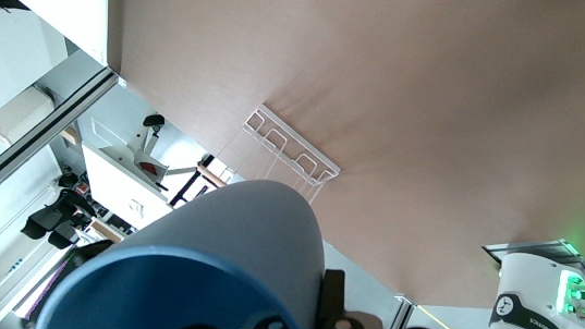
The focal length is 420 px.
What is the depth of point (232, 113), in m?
1.01
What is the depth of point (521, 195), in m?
0.71
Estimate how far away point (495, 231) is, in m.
0.83
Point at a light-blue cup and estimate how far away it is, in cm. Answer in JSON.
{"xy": [232, 259], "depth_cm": 10.9}
